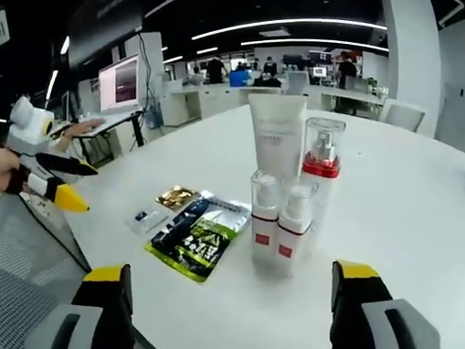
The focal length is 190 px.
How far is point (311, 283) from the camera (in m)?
0.192
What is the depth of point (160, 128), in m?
3.721
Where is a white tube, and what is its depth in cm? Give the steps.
Location: (277, 113)
Edges: (253, 135), (303, 138)
Span in pixels = √((303 − 253)² + (138 − 135)²) = 50 px
True span ≈ 5.2 cm
Depth = focal length × true span / span in pixels = 190 × 5.2 / 50 = 19.8 cm
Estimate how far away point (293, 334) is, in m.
0.142
